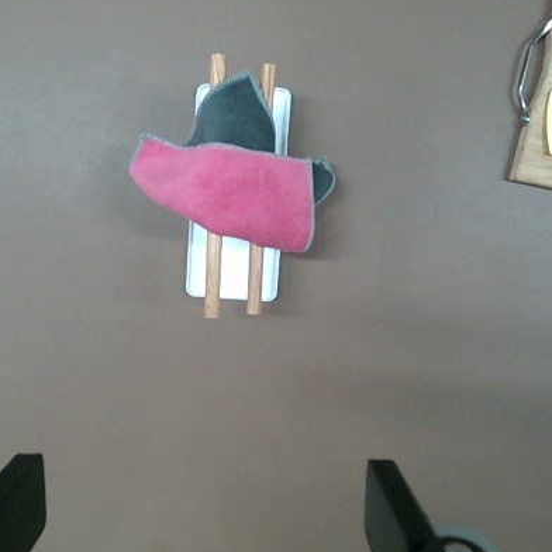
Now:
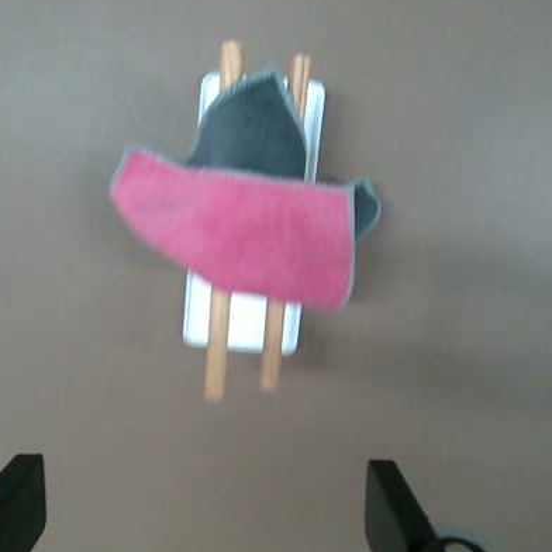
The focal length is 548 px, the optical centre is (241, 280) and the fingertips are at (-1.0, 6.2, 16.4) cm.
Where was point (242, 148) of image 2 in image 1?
[227, 128]
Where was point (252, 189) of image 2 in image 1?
[235, 156]
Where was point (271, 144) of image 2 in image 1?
[248, 126]
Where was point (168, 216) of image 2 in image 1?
[173, 181]
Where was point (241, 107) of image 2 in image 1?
[226, 98]
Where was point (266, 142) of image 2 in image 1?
[245, 124]
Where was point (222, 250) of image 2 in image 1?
[214, 202]
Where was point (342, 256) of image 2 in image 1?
[305, 209]
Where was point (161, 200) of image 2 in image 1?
[168, 172]
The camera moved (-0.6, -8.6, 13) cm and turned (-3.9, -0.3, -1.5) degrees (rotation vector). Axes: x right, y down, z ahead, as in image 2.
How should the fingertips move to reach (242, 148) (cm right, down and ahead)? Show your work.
Same point in image 1: (227, 128)
Lens distortion: small
With the camera's turn undone = (227, 128) rotated by (3.9, 0.3, 1.5) degrees = (234, 87)
Shift in y = 87 - 148 = -61 px
Pixels from centre = 87 - 280 = -193 px
Depth = (focal length · move down - pixels from centre · move ahead) / shift = (548 · (-8.6) - (-193) · 13) / (-61) = (-4712.8 - (-2509)) / (-61) = -2203.8 / (-61) = 36.1 cm
Right of the camera = (x - centre x) · depth / focal length = (242 - 241) · 36.1 / 548 = 0.1 cm
Down from the camera = (y - centre y) · depth / focal length = (148 - 280) · 36.1 / 548 = -8.7 cm
Offset = (right, down, depth) - fingertips = (0.1, -8.7, 36.1) - (-1.0, 6.2, 16.4) = (1.1, -14.9, 19.7) cm
Between the fingers? no
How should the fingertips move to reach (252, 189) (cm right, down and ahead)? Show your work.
Same point in image 1: (235, 156)
Lens distortion: small
With the camera's turn undone = (235, 156) rotated by (3.9, 0.3, 1.5) degrees = (242, 116)
Shift in y = 116 - 189 = -73 px
Pixels from centre = 116 - 280 = -164 px
Depth = (focal length · move down - pixels from centre · move ahead) / shift = (548 · (-8.6) - (-164) · 13) / (-73) = (-4712.8 - (-2132)) / (-73) = -2580.8 / (-73) = 35.4 cm
Right of the camera = (x - centre x) · depth / focal length = (252 - 241) · 35.4 / 548 = 0.7 cm
Down from the camera = (y - centre y) · depth / focal length = (189 - 280) · 35.4 / 548 = -5.9 cm
Offset = (right, down, depth) - fingertips = (0.7, -5.9, 35.4) - (-1.0, 6.2, 16.4) = (1.7, -12.1, 19.0) cm
Between the fingers? no
